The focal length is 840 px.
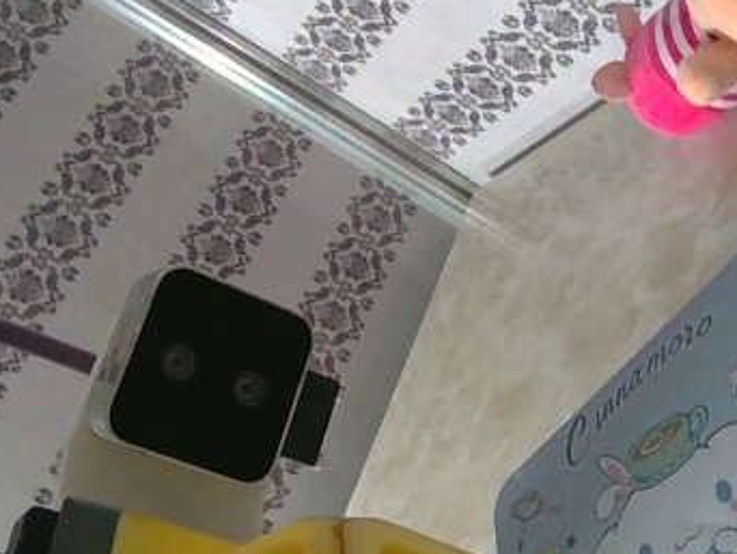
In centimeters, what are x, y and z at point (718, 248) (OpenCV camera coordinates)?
(18.8, -1.5, 45.8)

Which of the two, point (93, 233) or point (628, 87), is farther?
point (93, 233)

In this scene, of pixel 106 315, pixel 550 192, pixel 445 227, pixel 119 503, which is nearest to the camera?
pixel 119 503

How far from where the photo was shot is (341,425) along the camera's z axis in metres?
0.838

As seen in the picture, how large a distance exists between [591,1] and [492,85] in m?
0.145

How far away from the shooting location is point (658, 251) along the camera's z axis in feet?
1.678

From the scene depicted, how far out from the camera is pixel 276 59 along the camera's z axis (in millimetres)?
852

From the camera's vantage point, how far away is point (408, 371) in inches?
30.86

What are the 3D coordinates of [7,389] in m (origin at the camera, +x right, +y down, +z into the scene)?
(-0.315, 0.098, 0.727)

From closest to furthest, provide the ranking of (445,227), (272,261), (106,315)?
1. (106,315)
2. (272,261)
3. (445,227)

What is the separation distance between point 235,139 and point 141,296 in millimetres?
688

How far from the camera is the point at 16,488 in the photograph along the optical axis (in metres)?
0.714

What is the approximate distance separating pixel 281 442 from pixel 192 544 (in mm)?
40

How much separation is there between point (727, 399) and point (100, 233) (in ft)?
2.071

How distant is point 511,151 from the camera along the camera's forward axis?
2.684ft

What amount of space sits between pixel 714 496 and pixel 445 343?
1.553 feet

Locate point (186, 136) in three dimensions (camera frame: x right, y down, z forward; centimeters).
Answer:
(-18.4, -14.1, 83.7)

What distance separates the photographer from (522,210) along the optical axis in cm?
73.4

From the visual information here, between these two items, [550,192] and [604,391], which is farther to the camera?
[550,192]

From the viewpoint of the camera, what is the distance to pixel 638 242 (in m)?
0.535

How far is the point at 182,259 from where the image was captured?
0.811 m

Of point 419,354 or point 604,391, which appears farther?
point 419,354

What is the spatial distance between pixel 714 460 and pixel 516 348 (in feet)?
1.116
